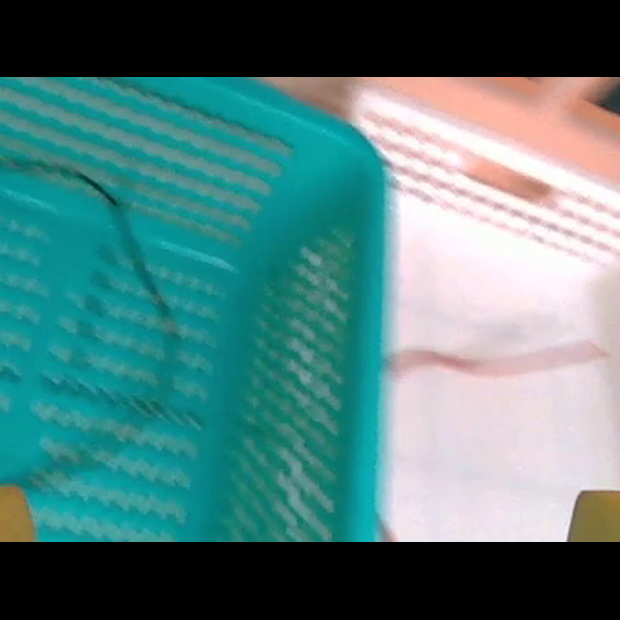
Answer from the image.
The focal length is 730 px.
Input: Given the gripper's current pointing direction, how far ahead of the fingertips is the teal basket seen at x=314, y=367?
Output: 7.8 inches
